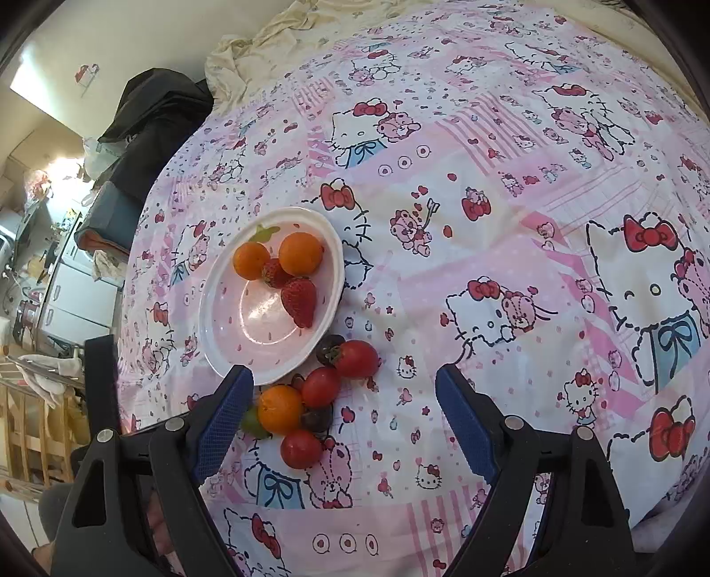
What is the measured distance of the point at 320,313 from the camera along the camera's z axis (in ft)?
0.815

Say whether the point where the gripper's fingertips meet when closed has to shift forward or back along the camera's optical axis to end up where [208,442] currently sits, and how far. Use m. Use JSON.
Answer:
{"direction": "back", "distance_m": 0.061}

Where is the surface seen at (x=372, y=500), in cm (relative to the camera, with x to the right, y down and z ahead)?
(2.0, 14.3, 15.0)

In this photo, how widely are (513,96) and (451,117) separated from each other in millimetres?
87

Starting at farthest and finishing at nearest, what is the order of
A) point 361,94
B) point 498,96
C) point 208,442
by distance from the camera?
point 361,94 → point 498,96 → point 208,442

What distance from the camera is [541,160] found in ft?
0.555

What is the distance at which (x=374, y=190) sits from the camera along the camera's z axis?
0.252m

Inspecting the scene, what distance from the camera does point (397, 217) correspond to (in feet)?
0.783

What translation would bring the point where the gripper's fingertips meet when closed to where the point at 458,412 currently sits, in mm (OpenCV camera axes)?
(41, 6, -43)

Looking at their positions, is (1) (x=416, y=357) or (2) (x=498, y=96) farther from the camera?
(2) (x=498, y=96)

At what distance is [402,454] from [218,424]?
0.437ft

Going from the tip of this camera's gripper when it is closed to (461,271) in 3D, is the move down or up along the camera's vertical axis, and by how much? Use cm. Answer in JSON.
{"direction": "up", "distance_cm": 5.4}

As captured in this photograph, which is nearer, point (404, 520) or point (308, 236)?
point (404, 520)

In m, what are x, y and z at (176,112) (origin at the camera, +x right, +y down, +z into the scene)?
(-0.695, -0.759, 0.789)

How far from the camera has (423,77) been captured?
0.284 metres

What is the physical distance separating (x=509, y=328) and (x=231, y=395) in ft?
0.535

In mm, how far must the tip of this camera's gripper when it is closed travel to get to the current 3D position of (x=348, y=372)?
69

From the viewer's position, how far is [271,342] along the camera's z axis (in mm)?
273

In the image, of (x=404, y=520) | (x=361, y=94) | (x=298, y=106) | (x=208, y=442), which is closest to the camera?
(x=208, y=442)

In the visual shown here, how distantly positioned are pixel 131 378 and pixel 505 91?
0.691 m

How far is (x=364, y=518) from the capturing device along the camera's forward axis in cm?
14.6

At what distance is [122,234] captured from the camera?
479 mm

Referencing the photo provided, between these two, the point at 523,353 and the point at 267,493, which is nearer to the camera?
the point at 523,353

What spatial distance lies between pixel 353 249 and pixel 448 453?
19.3 cm

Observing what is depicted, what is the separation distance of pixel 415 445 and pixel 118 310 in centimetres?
284.2

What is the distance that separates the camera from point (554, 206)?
0.517 ft

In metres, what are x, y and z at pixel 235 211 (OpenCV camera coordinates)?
(-0.159, -0.122, 0.369)
